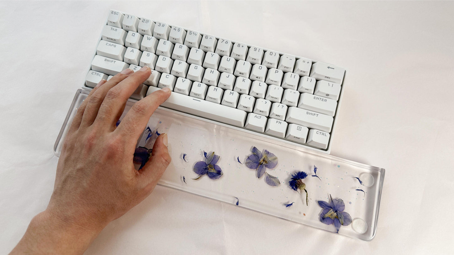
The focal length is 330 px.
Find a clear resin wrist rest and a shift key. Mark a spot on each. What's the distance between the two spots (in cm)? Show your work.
Clear resin wrist rest: at (265, 160), depth ~ 37.8 cm
Shift key: at (309, 119), depth ~ 36.7 cm
Offset across the image ~ 6.8 cm
Depth offset = 37.8 - 36.7 = 1.1 cm
Distance = sqrt(offset across the image**2 + depth offset**2) = sqrt(6.8**2 + 1.1**2) = 6.9 cm
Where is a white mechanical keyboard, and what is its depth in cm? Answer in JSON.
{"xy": [224, 78], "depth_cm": 37.4}
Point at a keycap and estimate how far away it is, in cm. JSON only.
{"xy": [204, 108], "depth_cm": 37.0}
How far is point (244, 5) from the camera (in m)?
0.45
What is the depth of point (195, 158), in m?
0.38
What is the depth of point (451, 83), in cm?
42.5
